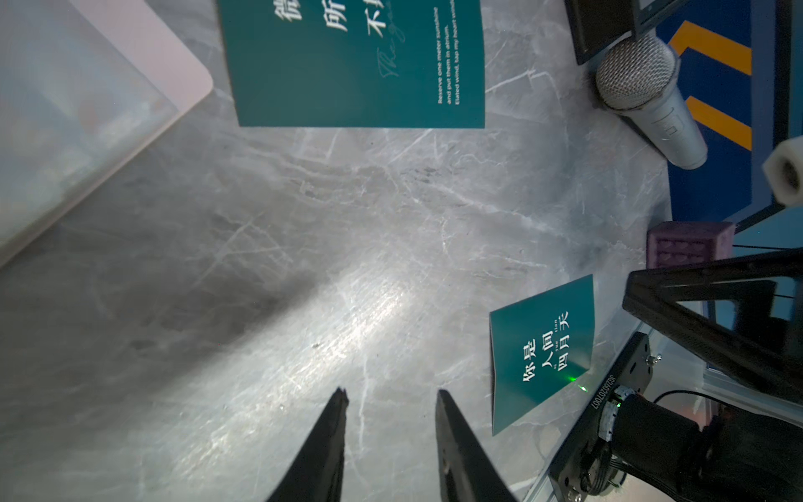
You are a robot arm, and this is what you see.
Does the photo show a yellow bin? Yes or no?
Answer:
No
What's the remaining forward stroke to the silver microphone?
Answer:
Roughly 17.7 cm
